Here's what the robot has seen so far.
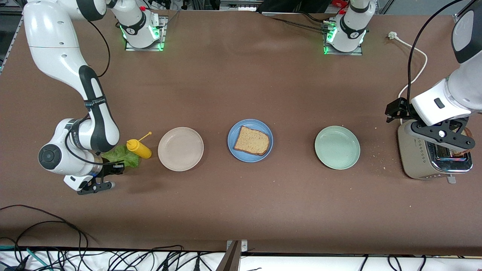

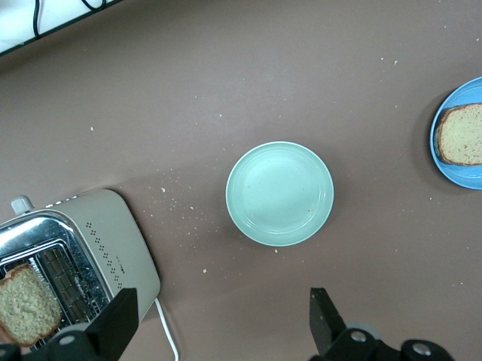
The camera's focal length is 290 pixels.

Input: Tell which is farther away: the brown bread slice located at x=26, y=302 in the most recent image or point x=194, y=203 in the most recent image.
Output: Point x=194, y=203 in the most recent image.
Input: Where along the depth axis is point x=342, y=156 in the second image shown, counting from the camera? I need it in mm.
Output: Approximately 545 mm.
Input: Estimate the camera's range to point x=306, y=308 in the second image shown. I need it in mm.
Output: Approximately 602 mm.
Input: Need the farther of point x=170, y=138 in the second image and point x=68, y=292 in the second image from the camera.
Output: Point x=170, y=138 in the second image.
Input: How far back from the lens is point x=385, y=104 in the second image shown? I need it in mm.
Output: Approximately 526 mm.
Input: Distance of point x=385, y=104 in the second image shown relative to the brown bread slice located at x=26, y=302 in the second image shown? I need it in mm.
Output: Approximately 655 mm.
